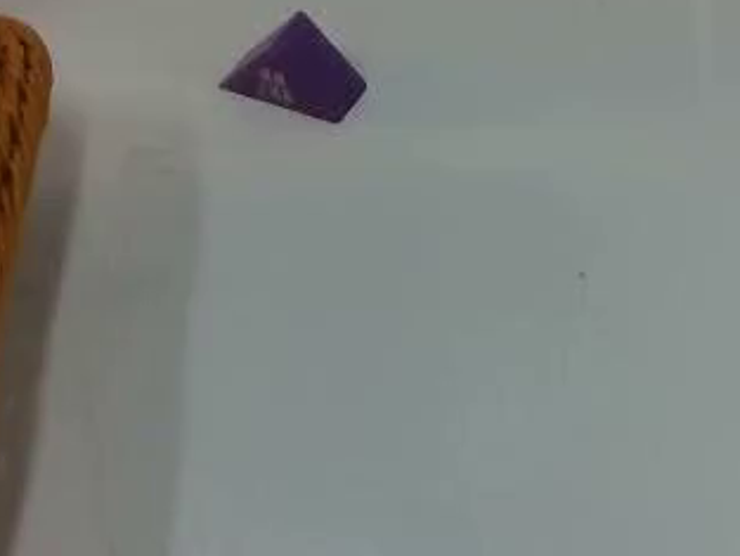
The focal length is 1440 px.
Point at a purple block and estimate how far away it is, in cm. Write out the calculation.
Pixel: (296, 67)
Edge pixels: (257, 44), (334, 121)
Span in the image = √((334 - 257)² + (121 - 44)²) = 109 px
Actual span ≈ 4.5 cm
Distance = focal length · actual span / span in the image = 1440 · 4.5 / 109 = 59.4 cm
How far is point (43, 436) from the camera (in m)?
0.50
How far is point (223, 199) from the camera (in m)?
0.57
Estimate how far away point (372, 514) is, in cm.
47.6
